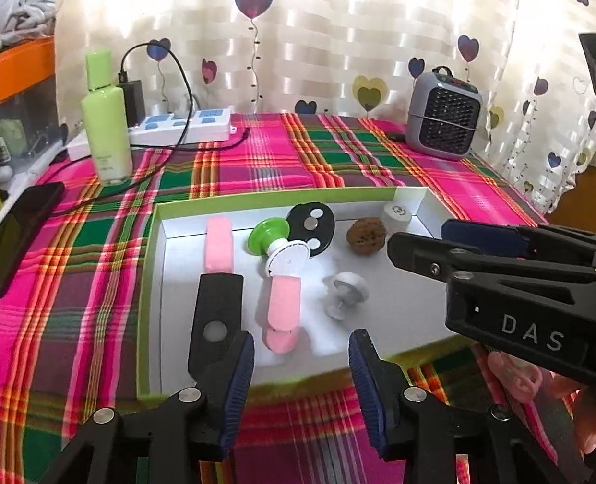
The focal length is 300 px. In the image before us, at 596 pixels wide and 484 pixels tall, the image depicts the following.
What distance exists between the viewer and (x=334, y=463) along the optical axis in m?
0.118

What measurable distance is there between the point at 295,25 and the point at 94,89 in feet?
1.124

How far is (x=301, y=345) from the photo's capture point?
17.0cm

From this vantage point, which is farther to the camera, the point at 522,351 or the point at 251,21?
the point at 251,21

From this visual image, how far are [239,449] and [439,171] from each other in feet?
1.336

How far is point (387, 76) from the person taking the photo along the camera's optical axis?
0.496m

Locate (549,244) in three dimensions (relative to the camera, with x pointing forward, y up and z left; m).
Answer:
(0.114, 0.002, -0.132)

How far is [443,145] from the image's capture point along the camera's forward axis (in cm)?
39.8

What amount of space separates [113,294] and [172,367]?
0.078m

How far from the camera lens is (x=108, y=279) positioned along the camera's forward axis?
0.190 metres

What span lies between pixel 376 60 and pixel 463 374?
0.542 m

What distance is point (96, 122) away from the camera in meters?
0.232

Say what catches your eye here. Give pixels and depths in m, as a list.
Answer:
- small white knob (347, 292): 0.185 m
- black disc (313, 227): 0.213 m
- black flat case (217, 316): 0.153 m
- green-topped stopper (280, 249): 0.182 m

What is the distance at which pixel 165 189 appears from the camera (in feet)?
0.921

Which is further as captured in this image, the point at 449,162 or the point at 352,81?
the point at 352,81

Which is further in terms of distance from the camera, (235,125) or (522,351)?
(235,125)

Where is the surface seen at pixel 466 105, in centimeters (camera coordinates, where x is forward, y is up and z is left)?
(35.5, 20.7, -24.7)

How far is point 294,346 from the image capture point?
0.164 metres
